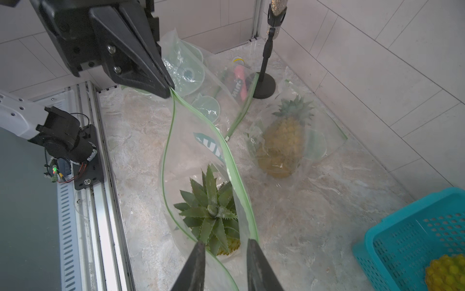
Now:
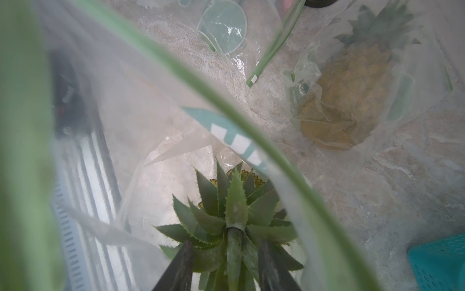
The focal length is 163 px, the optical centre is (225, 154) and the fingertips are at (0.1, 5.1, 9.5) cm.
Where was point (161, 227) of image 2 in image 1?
[177, 204]
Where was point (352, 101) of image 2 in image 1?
[281, 145]
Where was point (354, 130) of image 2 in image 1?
[285, 161]
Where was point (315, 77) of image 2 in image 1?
[259, 134]
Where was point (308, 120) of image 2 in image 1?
[260, 158]
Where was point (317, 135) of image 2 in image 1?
[267, 167]
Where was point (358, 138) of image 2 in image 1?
[290, 166]
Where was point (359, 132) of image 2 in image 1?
[289, 161]
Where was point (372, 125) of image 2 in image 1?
[296, 158]
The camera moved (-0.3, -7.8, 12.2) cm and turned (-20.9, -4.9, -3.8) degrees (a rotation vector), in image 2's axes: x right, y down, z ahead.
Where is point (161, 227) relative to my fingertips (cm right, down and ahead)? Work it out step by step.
In image 1: (177, 204)
Lens distortion: small
With the camera's turn undone = (177, 204) rotated by (20.9, 4.9, 3.8) degrees = (192, 140)
Disparity in y = 140 - 227 = -87 px
Pixels from centre = 140 - 154 = -14 px
Depth = (focal length * move down - pixels from centre * move ahead) / disparity = (163 * (-7.8) - (-14) * 12.2) / (-87) = (-1271.4 - (-170.8)) / (-87) = -1100.6 / (-87) = 12.7 cm
Right of the camera ≈ -4.9 cm
Down from the camera ≈ 5.3 cm
Offset = (right, down, depth) - fingertips = (-4.9, 5.3, 12.7) - (0.1, 5.1, 9.5) = (-5.0, 0.2, 3.2) cm
Would closing now pinch that exact spot? no
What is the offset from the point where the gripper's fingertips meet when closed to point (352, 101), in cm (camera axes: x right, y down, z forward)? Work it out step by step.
In image 1: (281, 145)
Lens distortion: small
With the camera's turn undone = (281, 145) rotated by (20.9, 4.9, 3.8) degrees = (306, 85)
Disparity in x = 306 - 352 = -46 px
Pixels from centre = 306 - 225 = 81 px
Depth = (focal length * move right - pixels from centre * move ahead) / disparity = (163 * (-0.3) - 81 * 12.2) / (-46) = (-48.9 - 988.2) / (-46) = -1037.1 / (-46) = 22.5 cm
Right of the camera ≈ 17.6 cm
Down from the camera ≈ -6.8 cm
Offset = (right, down, depth) - fingertips = (17.6, -6.8, 22.5) - (0.1, 5.1, 9.5) = (17.5, -11.9, 13.0) cm
Would closing now pinch that exact spot? no
